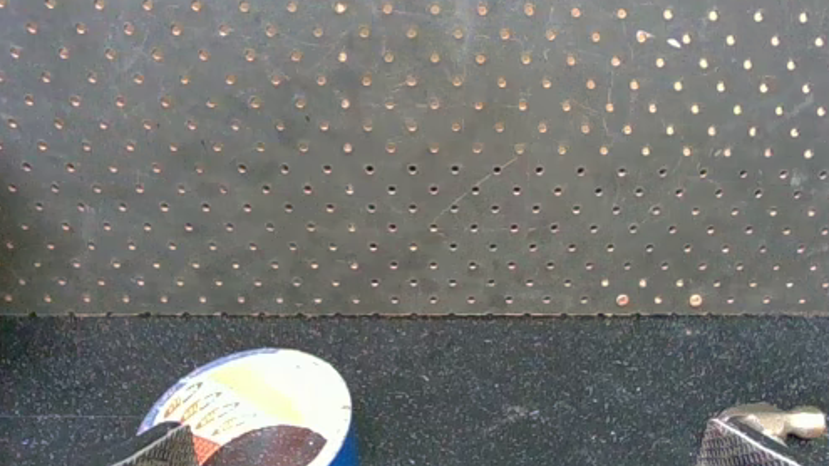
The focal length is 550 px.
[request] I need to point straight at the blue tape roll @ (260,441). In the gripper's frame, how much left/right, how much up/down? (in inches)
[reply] left by 3.9 in, then down by 5.4 in
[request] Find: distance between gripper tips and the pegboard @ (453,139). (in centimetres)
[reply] roughly 24.6 cm
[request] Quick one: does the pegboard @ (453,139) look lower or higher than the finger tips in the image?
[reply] higher
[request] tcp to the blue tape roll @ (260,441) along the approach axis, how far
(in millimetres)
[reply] roughly 125 mm
